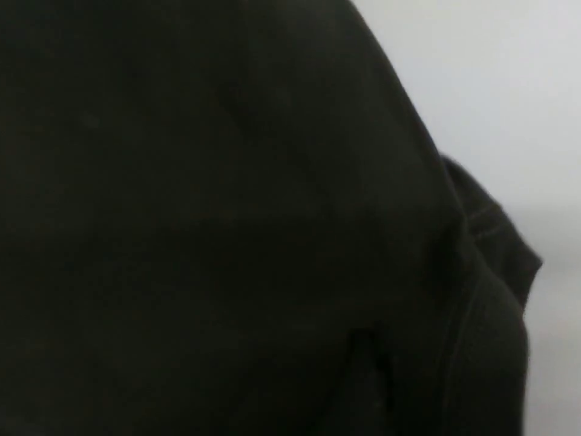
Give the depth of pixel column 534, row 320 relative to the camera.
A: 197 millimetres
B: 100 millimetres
A
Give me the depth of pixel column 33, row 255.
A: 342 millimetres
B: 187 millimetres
B
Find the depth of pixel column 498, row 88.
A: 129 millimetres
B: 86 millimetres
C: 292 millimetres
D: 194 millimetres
D
